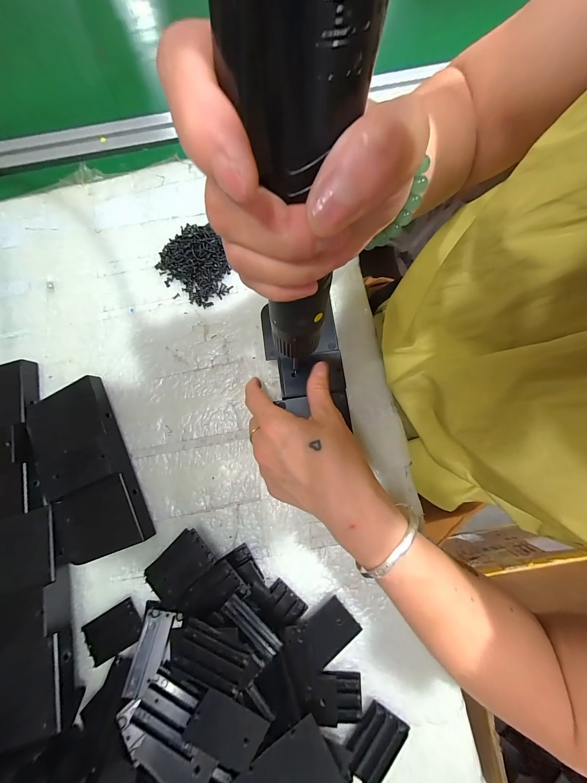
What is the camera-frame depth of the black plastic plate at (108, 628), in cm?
25.4
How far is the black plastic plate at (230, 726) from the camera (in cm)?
21.1
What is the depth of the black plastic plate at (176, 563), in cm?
25.5
